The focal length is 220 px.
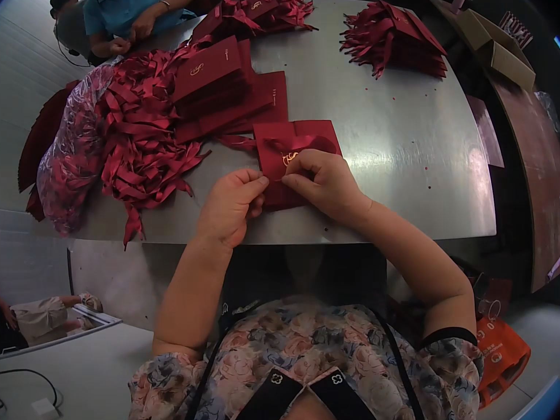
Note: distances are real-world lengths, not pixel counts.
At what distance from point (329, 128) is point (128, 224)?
0.428m

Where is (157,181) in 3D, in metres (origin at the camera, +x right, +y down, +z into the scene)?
(-0.228, -0.057, 0.374)

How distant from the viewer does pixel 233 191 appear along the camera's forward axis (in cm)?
27.5

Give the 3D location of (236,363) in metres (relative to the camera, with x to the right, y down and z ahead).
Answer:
(-0.050, 0.183, 0.219)

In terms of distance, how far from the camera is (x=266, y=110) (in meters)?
0.373

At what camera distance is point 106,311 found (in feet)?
4.219

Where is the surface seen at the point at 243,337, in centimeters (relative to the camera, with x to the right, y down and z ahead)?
(-4.8, 17.5, 26.9)

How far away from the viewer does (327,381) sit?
19.4 centimetres

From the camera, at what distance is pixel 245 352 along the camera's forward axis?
241 mm

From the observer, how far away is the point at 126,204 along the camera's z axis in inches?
14.91

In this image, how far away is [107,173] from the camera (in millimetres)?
354

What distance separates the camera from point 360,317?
12.34 inches

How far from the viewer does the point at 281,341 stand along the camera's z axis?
0.284m

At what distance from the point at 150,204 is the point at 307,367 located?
372 mm
